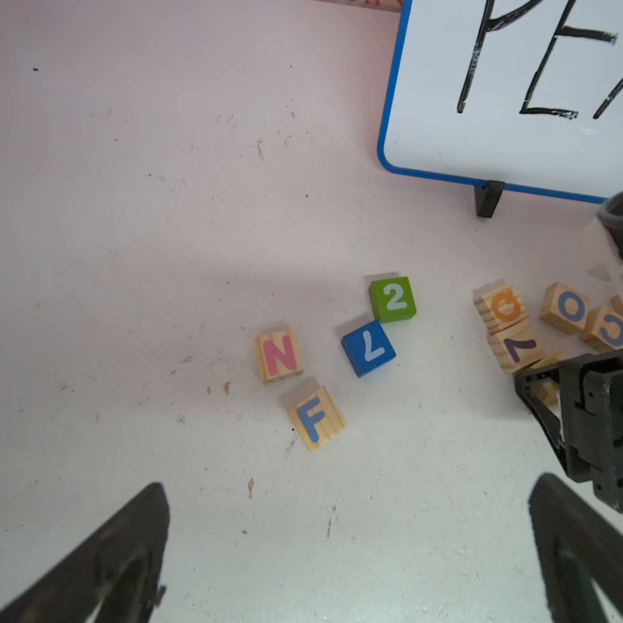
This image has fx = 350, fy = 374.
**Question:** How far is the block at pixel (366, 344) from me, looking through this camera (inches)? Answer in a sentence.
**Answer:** I'd say 9.9 inches.

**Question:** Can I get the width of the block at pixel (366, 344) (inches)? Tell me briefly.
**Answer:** Somewhere near 1.2 inches.

